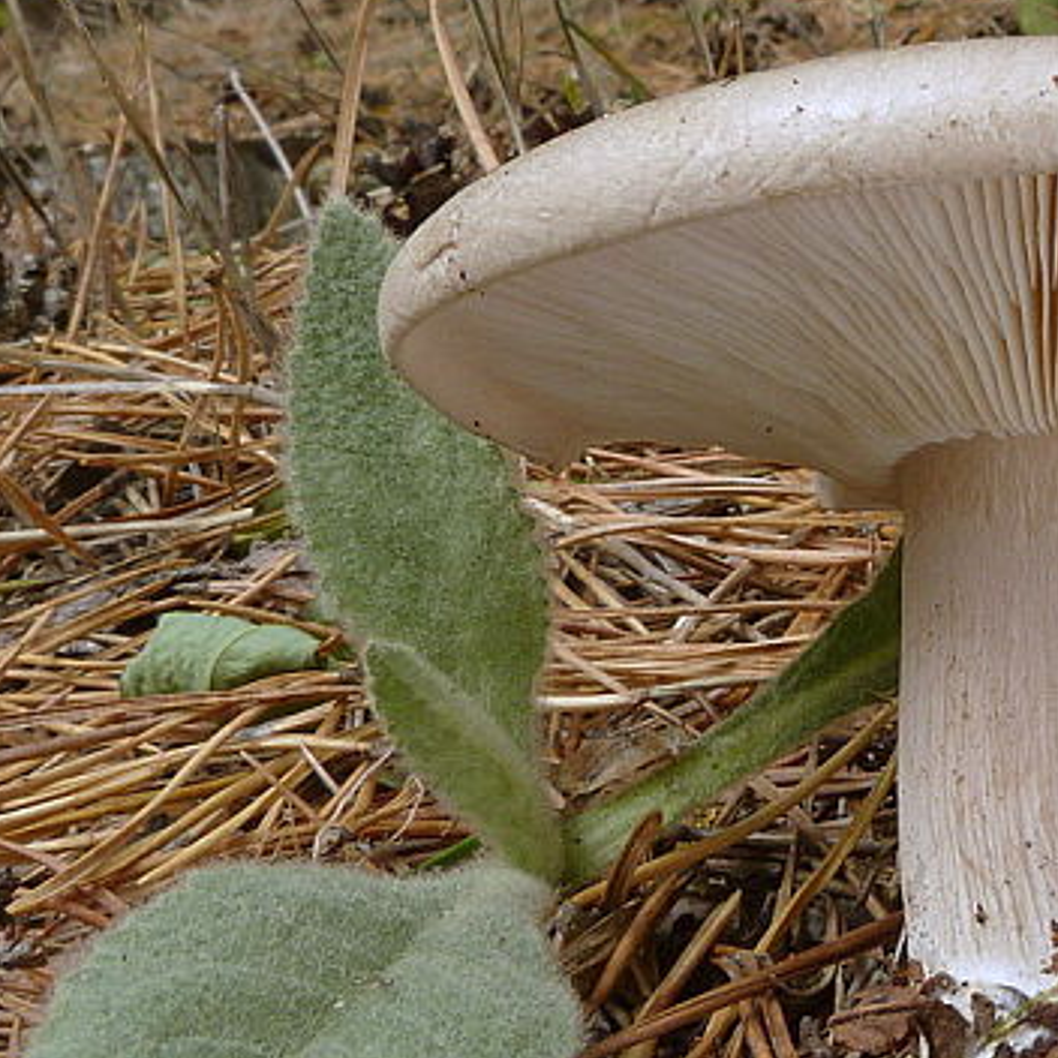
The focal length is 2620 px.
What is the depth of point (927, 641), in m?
0.25
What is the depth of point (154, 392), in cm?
37.5
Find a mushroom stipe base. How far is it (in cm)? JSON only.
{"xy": [1050, 707], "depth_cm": 24.2}
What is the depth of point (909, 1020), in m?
0.24
